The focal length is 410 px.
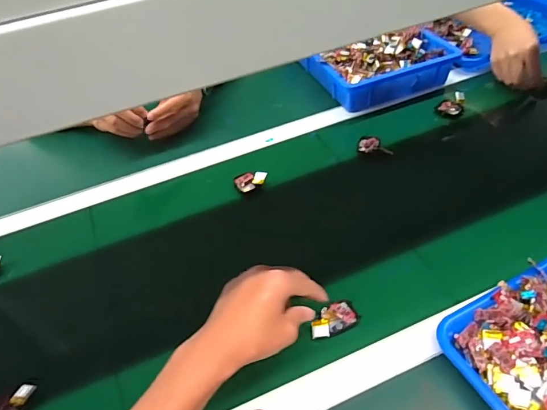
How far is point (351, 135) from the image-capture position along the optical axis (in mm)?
732

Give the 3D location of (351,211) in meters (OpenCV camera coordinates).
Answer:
(0.132, 0.012, 0.687)

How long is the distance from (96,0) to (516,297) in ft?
1.582

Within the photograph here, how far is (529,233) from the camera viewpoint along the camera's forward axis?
1.784 ft

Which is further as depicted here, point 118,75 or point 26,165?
point 26,165

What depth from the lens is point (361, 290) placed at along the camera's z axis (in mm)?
507

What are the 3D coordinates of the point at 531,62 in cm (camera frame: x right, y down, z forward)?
(45.3, -24.8, 73.0)

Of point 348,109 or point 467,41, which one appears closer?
point 348,109

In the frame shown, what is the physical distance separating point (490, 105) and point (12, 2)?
84.4cm

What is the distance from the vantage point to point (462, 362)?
0.409 metres

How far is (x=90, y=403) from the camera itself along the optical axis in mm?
448

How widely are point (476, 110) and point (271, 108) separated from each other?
40.9 centimetres

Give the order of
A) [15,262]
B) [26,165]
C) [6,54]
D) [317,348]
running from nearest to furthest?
[6,54], [317,348], [15,262], [26,165]

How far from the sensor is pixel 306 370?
0.453 m

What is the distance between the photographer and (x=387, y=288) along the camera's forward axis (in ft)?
1.655

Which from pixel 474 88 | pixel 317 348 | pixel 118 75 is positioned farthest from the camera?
pixel 474 88

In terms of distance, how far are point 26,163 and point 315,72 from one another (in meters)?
0.563

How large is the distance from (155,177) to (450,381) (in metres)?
0.538

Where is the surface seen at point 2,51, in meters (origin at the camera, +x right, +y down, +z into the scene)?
(-0.091, -0.051, 0.140)

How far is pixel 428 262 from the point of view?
20.81 inches

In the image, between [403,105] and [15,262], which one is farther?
[403,105]

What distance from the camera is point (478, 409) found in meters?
0.405

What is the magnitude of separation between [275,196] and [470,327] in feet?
1.114
